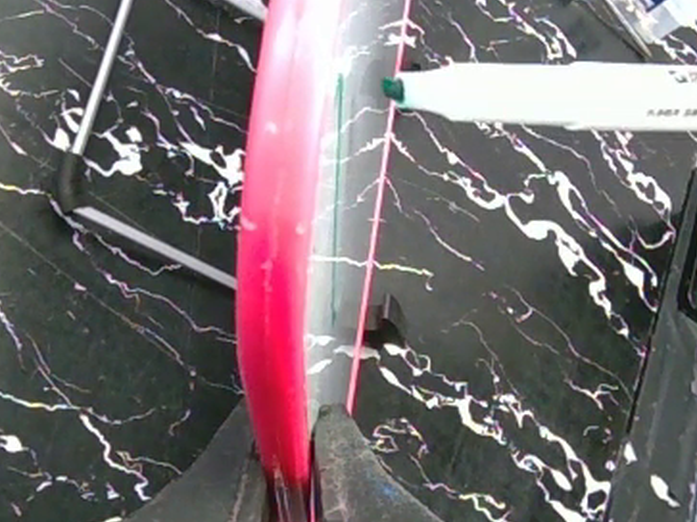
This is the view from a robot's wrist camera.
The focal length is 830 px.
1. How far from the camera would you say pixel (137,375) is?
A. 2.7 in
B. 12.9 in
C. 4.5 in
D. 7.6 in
B.
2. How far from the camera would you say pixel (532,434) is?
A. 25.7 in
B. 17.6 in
B.
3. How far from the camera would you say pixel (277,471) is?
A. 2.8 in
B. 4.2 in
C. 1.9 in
B.
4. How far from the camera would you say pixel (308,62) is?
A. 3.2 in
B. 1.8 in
A.
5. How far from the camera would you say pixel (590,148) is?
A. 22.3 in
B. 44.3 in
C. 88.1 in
A.
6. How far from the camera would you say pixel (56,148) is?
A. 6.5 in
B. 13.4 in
B.
